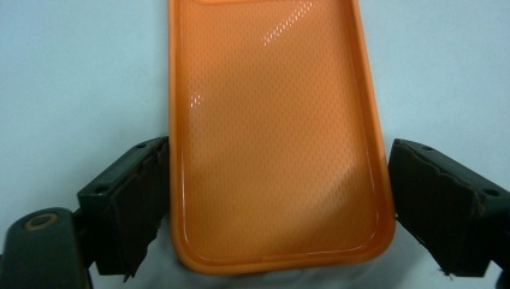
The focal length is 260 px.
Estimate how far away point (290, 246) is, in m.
0.086
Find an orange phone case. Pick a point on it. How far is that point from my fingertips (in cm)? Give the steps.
Where the fingertips would meet: pixel (277, 162), depth ~ 11.4 cm
Orange phone case: pixel (282, 205), depth ~ 8.8 cm
Forward = object depth - fingertip depth = 8.8 - 11.4 = -2.6 cm
Right of the fingertips ~ -0.1 cm
Down from the fingertips ~ 1.3 cm
Straight-line distance = sqrt(forward**2 + right**2 + down**2) = sqrt((-2.6)**2 + (-0.1)**2 + 1.3**2) = 2.9 cm
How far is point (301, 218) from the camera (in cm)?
8.7
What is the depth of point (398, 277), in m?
0.092
